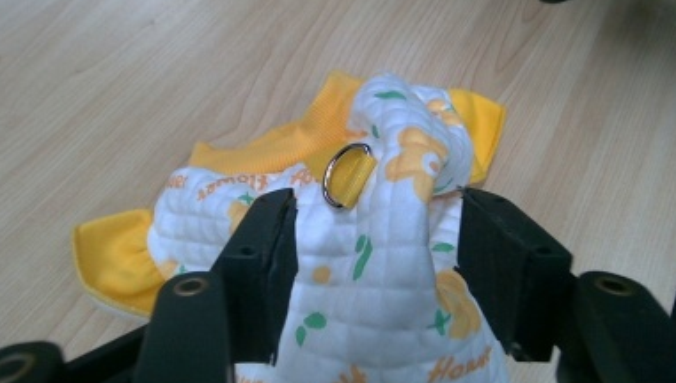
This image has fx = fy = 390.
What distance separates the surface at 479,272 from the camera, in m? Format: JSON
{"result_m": 0.090}
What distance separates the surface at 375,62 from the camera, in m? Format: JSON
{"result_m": 0.246}
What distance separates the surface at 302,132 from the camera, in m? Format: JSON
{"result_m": 0.209}
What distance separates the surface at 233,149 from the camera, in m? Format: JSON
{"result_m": 0.218}
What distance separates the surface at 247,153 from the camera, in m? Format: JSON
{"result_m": 0.210}
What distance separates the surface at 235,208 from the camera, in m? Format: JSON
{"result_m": 0.169}
